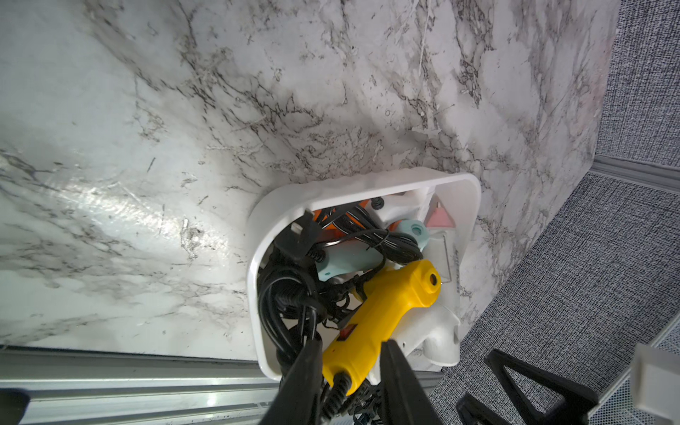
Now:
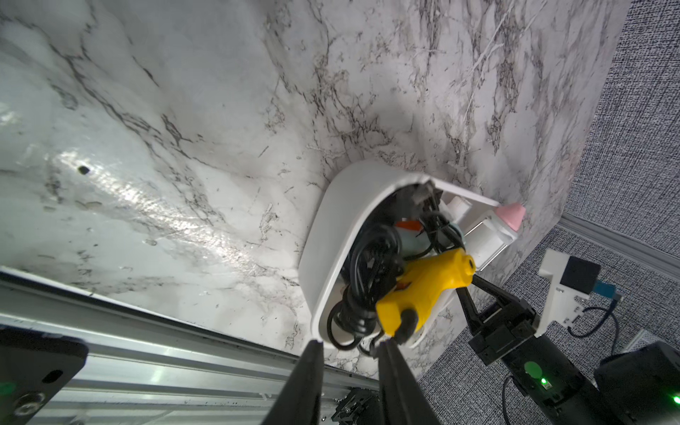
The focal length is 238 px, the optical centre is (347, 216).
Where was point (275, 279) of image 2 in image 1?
[225, 295]
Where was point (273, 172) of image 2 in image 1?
[175, 185]
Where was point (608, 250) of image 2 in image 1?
[659, 190]
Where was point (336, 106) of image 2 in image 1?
[230, 93]
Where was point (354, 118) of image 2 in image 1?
[260, 102]
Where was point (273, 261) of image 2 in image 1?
[214, 277]
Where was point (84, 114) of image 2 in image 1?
out of view
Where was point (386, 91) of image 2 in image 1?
[295, 61]
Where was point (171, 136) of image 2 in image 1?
[21, 170]
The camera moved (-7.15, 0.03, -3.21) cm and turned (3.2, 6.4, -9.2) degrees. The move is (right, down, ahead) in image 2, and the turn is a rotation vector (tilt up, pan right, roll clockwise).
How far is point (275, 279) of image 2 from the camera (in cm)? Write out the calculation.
In image 1: (225, 295)
Lens distortion: small
With the camera's turn undone = (225, 295) rotated by (-3.2, -6.4, 9.2) degrees = (173, 291)
Parallax in x = 173 − 275 = -102 px
Pixels from centre = 173 − 347 = -174 px
Depth = (focal length × move right − pixels from centre × move ahead) / parallax = (238 × (-7.15) − (-174) × (-3.21)) / (-102) = (-1701.7 − 558.54) / (-102) = -2260.24 / (-102) = 22.2 cm
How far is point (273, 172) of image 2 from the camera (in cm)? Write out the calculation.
In image 1: (175, 185)
Lens distortion: small
With the camera's turn undone = (175, 185) rotated by (-3.2, -6.4, 9.2) degrees = (140, 165)
Parallax in x = 140 − 273 = -133 px
Pixels from centre = 140 − 347 = -207 px
Depth = (focal length × move right − pixels from centre × move ahead) / parallax = (238 × (-7.15) − (-207) × (-3.21)) / (-133) = (-1701.7 − 664.47) / (-133) = -2366.17 / (-133) = 17.8 cm
